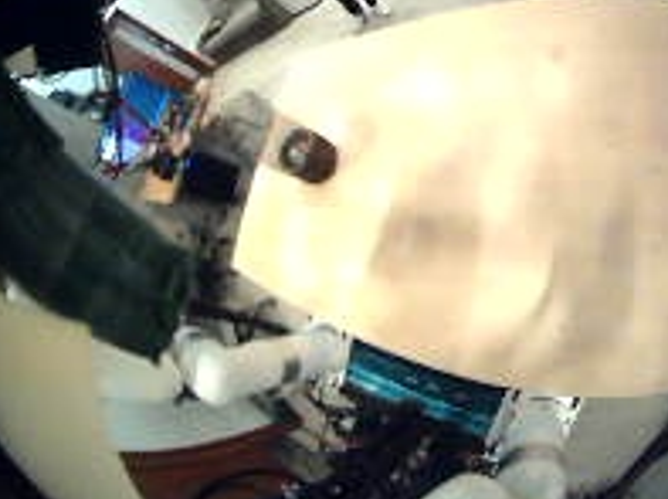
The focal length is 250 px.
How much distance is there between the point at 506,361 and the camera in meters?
0.345

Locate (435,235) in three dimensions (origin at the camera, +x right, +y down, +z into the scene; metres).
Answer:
(0.174, -0.017, 0.426)

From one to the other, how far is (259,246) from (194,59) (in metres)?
4.056

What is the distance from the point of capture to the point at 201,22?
2698mm

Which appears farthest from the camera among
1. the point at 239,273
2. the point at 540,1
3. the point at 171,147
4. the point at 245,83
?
the point at 245,83

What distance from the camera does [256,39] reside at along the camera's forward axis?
2535mm

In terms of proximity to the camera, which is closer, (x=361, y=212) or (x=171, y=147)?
(x=361, y=212)

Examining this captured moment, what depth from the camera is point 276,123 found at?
43.0 centimetres

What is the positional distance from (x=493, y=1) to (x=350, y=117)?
1.441 m

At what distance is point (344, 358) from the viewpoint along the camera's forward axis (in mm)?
585

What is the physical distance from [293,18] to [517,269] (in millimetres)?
3285

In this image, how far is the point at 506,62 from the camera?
32.0 cm

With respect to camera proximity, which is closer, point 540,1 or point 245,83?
point 540,1

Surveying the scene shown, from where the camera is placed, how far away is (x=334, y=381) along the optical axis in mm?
610

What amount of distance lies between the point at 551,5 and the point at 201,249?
9.283ft

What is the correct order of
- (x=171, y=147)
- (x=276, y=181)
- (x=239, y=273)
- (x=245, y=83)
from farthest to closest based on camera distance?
1. (x=245, y=83)
2. (x=239, y=273)
3. (x=171, y=147)
4. (x=276, y=181)

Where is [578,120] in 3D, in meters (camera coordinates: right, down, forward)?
(0.393, -0.170, 0.257)

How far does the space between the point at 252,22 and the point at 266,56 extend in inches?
19.26

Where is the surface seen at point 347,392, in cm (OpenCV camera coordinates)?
(2.4, 33.5, 58.9)

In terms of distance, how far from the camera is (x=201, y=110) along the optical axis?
1.172 metres

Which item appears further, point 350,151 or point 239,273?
point 239,273

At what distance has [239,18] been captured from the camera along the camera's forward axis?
6.902 ft

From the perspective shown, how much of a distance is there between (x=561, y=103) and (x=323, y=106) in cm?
57.0
